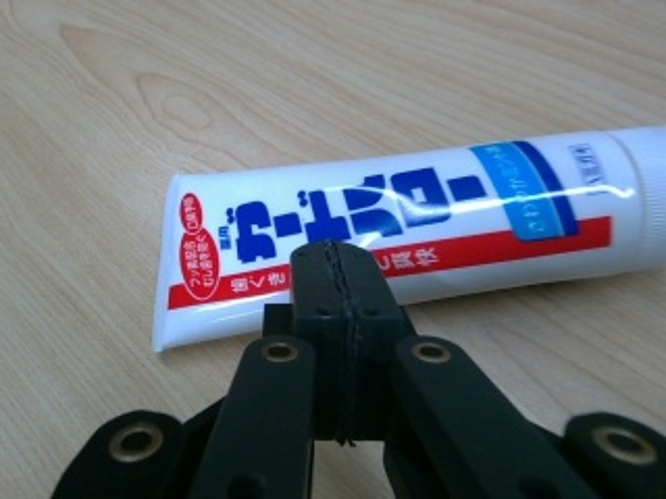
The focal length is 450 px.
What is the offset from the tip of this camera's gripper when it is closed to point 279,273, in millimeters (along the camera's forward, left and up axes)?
(13, 13, 0)

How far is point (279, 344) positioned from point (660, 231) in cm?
9.6

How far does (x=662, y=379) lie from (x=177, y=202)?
0.145 metres

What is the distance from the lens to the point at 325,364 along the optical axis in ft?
0.252

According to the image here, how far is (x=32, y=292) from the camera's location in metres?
0.145

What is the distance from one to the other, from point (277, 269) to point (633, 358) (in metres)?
0.102

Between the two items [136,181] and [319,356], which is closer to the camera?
[319,356]

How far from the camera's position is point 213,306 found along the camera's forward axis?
12.6 cm

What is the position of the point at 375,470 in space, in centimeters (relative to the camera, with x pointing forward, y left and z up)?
(12.1, -1.1, -5.9)

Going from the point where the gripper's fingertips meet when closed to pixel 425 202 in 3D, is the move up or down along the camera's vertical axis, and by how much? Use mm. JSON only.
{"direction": "up", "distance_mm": 18}

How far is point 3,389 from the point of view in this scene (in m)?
0.131

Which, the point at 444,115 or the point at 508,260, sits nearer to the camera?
the point at 508,260

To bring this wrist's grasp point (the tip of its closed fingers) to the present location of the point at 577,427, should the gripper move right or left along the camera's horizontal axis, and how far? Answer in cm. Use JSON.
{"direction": "right", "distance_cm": 3.3}

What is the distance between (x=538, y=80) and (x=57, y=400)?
0.199 metres

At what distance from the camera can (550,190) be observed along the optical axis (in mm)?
114

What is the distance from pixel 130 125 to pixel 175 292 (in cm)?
8.5

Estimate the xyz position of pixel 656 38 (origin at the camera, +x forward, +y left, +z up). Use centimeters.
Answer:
(18.2, -12.2, 8.0)

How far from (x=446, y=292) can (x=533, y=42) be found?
0.120 m

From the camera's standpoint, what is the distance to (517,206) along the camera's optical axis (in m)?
0.115

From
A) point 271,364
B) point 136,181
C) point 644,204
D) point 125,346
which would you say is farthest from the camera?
point 136,181

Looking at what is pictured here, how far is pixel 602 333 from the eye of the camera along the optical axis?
0.136 m

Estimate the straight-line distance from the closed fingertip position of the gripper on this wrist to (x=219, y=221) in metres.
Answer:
0.039

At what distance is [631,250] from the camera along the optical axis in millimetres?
115

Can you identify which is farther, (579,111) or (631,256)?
(579,111)

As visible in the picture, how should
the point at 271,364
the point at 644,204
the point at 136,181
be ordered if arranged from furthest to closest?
the point at 136,181 > the point at 644,204 > the point at 271,364

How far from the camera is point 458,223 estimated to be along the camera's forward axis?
0.382 ft

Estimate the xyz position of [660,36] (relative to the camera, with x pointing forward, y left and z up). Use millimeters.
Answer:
(183, -123, 81)
